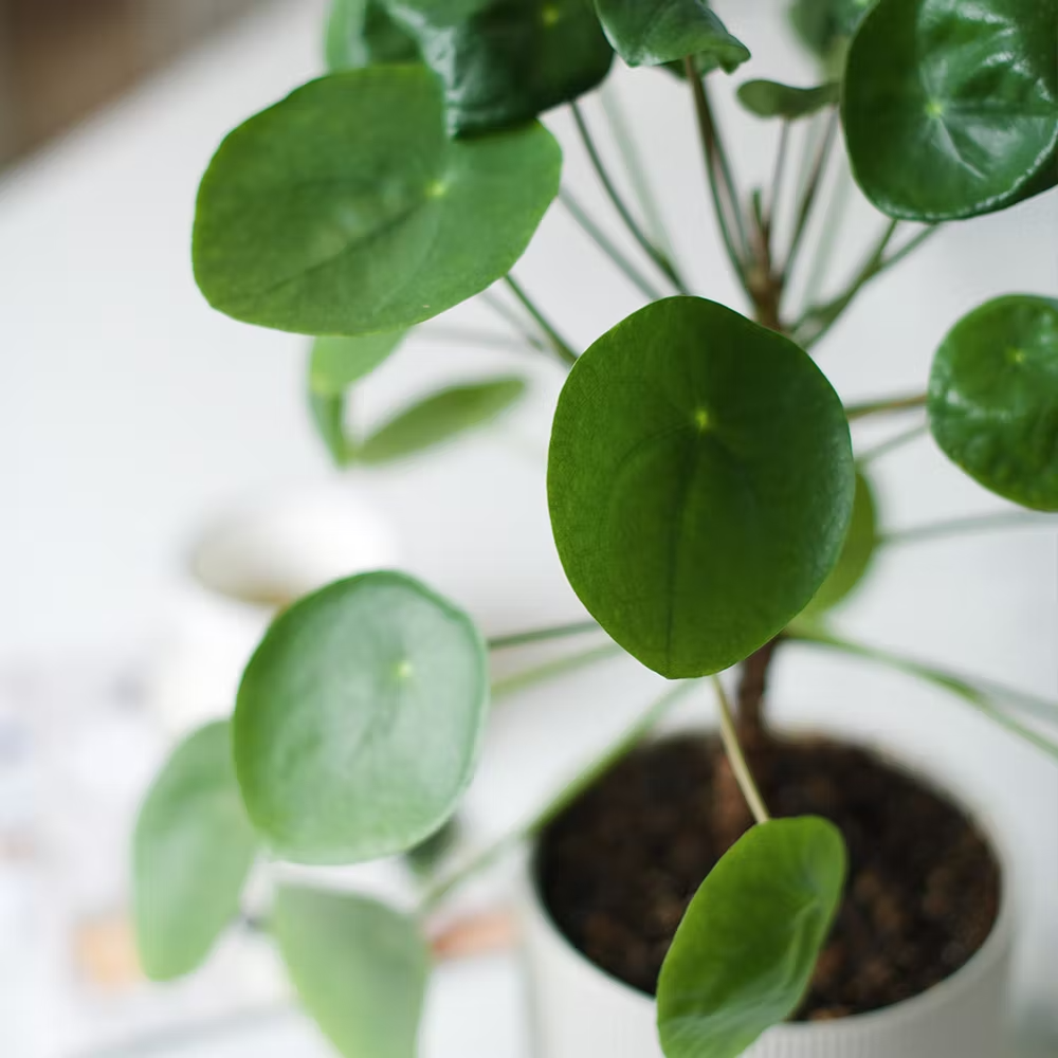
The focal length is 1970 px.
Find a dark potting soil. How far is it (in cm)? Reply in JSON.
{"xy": [699, 819], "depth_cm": 54.3}
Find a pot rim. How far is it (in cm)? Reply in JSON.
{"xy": [883, 1013], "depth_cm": 45.6}
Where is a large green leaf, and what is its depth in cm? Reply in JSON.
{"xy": [697, 485], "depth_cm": 37.5}
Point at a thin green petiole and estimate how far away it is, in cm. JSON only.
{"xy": [557, 801], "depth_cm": 49.8}
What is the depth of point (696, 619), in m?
0.370
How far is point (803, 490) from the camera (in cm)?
37.6
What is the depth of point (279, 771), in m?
0.435
